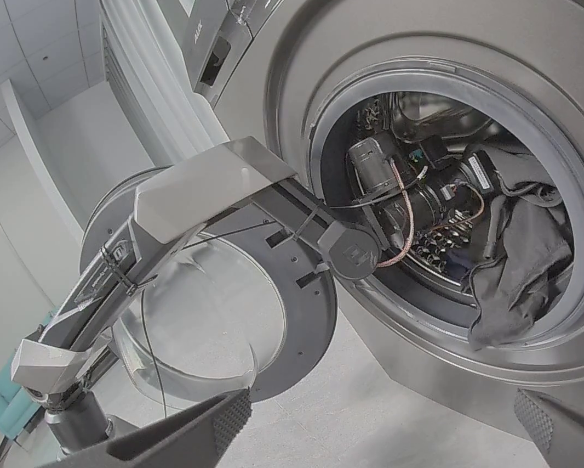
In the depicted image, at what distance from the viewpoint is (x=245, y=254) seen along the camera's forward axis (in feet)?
1.370

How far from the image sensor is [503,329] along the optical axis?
24.2 centimetres

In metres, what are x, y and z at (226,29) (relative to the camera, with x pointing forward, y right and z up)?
(0.281, -0.083, 0.220)

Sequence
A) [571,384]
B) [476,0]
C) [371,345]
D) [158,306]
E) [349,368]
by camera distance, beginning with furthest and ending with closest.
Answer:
[349,368]
[371,345]
[158,306]
[571,384]
[476,0]

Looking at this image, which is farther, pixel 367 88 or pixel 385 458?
pixel 385 458

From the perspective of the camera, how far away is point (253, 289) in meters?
0.438

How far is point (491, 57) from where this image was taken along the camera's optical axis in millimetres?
123

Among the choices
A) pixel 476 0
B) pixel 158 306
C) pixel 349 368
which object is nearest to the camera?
pixel 476 0

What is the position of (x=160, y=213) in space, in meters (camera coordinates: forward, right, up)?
(0.267, -0.123, 0.019)

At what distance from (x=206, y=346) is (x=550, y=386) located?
0.528 meters

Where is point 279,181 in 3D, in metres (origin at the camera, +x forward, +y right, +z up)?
(0.270, -0.012, 0.048)

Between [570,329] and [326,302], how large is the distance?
327 mm

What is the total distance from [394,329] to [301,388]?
1.801 feet

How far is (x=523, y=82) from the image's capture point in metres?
0.115

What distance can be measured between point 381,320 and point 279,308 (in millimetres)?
169

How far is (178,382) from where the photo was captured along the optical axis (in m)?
0.514

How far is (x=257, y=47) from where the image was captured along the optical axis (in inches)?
10.62

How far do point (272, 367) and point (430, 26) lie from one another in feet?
1.688

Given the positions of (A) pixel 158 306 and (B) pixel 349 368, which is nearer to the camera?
(A) pixel 158 306

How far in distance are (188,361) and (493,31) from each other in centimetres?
60.8

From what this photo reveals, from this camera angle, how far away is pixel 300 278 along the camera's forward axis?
0.419 m

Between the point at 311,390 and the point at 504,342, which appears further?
the point at 311,390

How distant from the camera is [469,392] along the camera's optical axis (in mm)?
364
